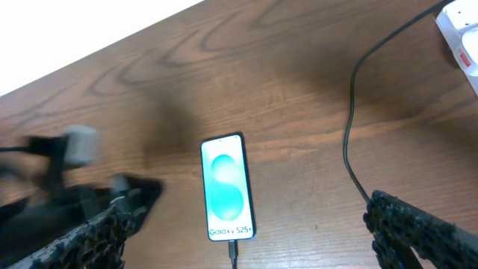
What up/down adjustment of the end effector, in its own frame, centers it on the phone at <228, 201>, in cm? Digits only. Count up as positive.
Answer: -17.8
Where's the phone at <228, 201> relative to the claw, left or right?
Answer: left
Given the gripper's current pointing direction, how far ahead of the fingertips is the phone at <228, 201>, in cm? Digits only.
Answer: 22.3
